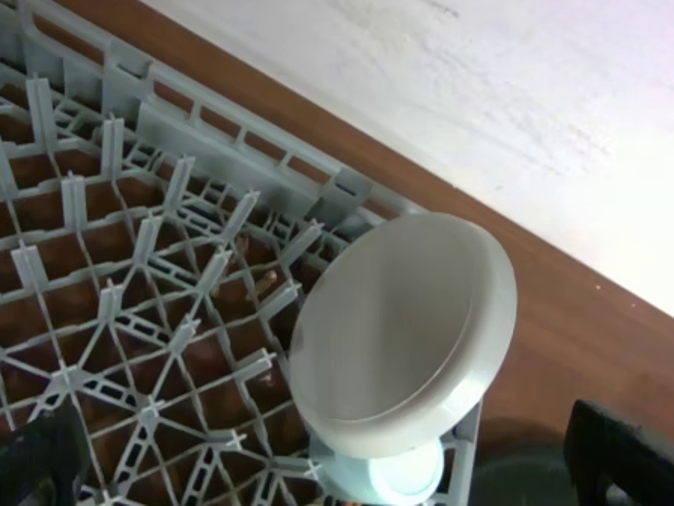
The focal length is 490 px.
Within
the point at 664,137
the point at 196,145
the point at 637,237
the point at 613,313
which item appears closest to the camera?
the point at 196,145

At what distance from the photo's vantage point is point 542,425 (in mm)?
512

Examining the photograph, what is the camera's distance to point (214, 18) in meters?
0.48

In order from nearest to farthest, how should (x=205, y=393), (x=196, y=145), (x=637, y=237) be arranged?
(x=205, y=393) < (x=196, y=145) < (x=637, y=237)

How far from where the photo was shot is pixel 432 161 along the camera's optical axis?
56.3 centimetres

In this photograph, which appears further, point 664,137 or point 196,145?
point 664,137

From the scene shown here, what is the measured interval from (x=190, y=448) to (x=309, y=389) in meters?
0.10

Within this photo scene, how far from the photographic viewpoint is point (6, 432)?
0.31 metres

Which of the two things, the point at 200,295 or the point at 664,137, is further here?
the point at 664,137

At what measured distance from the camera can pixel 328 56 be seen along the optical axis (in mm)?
483

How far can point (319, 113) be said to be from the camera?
1.756 ft

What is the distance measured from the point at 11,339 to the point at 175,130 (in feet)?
0.65

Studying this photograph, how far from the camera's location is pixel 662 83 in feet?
1.34

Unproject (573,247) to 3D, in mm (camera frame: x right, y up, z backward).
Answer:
(296, 6, -614)

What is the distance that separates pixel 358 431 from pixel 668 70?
1.238 feet

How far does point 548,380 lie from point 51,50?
1.848ft

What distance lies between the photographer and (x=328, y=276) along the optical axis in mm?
393

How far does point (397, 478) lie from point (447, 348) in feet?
0.31

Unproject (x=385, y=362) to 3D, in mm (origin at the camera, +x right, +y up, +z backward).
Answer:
(30, -67, -302)

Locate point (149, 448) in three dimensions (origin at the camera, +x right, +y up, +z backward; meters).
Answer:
(-0.134, -0.139, -0.344)

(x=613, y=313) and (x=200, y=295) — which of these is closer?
(x=200, y=295)

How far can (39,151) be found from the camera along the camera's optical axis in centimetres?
38.3

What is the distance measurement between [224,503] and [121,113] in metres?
0.32
